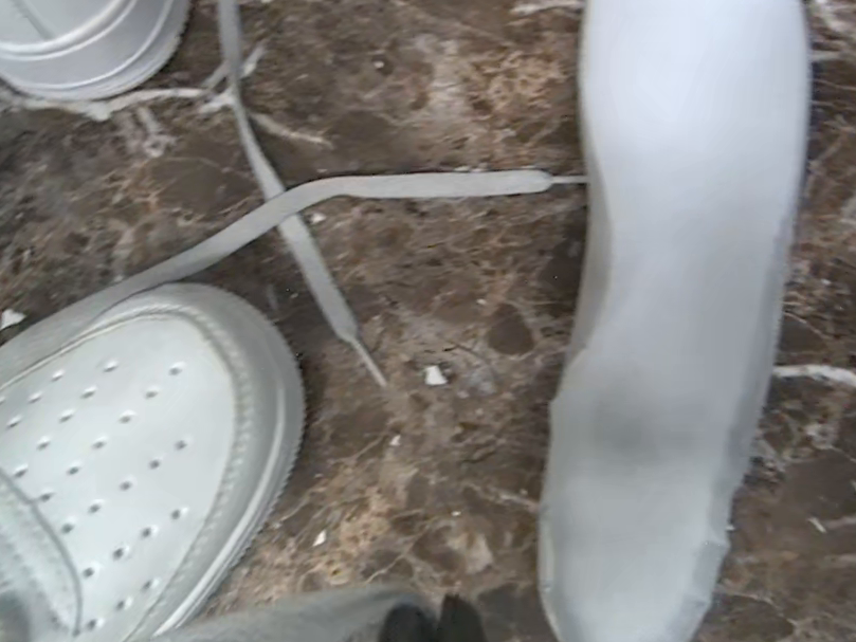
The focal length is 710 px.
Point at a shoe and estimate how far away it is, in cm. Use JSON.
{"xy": [691, 81], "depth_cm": 24.5}
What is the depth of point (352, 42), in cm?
28.0
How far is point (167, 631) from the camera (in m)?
0.18
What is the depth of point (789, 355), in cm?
25.0
